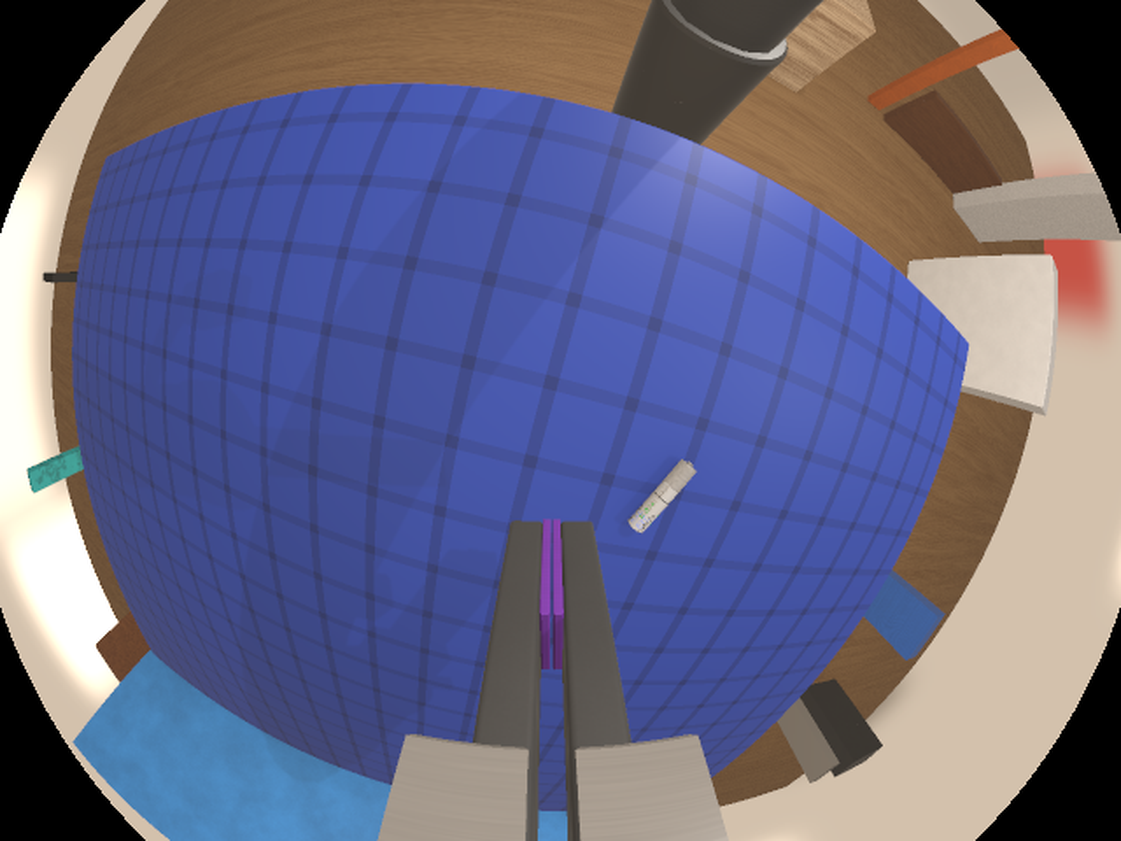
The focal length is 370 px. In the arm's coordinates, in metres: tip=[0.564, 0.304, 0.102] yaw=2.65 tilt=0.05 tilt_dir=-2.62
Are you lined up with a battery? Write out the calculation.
Battery: pixel (662, 496)
Where the gripper would land: (548, 474)
Gap right in the picture ≈ 0.058 m
Gap up in the picture ≈ -0.010 m
Picture right, in the arm's axes = (cos(yaw), sin(yaw)) = (cos(2.65), sin(2.65)) = (-0.882, 0.472)
Picture up, in the arm's axes = (-sin(yaw), cos(yaw)) = (-0.472, -0.882)
Move = gap right × picture right + gap up × picture up = 0.058 × (-0.882, 0.472) + (-0.010) × (-0.472, -0.882) = (-0.046, 0.036) m
New position = tip + move = (0.564, 0.304) + (-0.046, 0.036) = (0.518, 0.340) m
Distance to move = √((-0.046)² + 0.036²) = 0.058 m
Lined up (within 0.02 m)? 0.058 ≥ 0.02, so no
